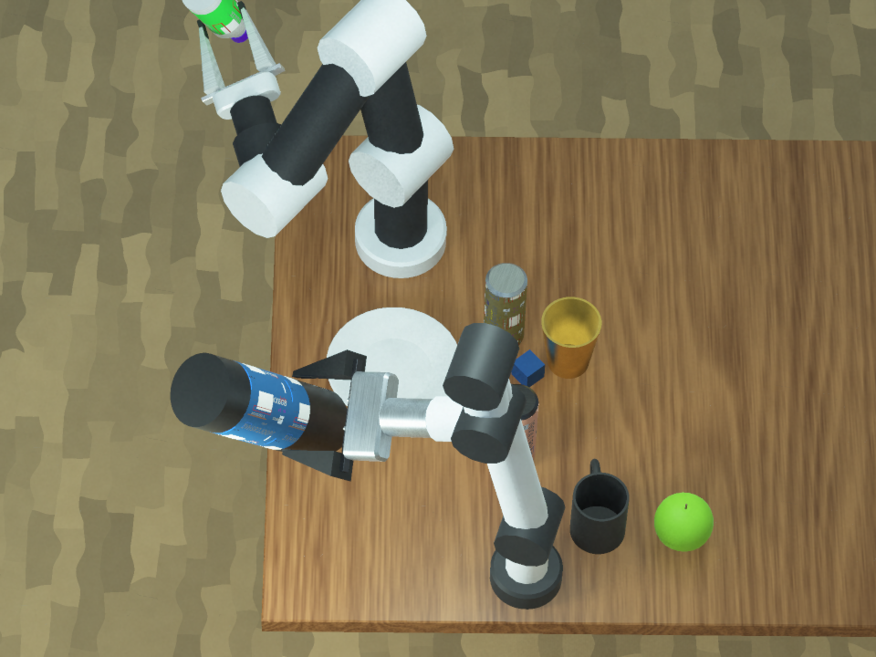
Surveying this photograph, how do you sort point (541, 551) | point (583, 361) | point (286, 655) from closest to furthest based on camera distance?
1. point (541, 551)
2. point (583, 361)
3. point (286, 655)

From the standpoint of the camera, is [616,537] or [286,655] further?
[286,655]

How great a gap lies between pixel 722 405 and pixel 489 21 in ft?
4.428

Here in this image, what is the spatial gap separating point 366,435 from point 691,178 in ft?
2.586

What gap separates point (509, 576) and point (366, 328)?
1.367 feet

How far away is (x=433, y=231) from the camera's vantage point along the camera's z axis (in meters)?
4.471

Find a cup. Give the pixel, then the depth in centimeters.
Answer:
[570,335], 440.2 centimeters

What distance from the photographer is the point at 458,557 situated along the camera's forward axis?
4248 millimetres

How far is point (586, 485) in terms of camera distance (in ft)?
13.890

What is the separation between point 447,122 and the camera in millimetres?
5439

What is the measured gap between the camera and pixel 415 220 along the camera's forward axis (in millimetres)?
4410

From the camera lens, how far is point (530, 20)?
5552 millimetres

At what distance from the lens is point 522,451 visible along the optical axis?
13.003 ft

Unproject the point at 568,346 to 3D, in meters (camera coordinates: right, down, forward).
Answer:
(0.165, 0.022, 4.308)

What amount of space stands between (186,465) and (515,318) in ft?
2.975

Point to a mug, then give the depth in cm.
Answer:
[599,511], 428.2 cm

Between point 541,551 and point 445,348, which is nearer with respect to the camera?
point 541,551

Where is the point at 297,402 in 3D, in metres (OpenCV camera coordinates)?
(-0.166, 0.088, 4.040)

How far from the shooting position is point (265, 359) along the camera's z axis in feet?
17.042
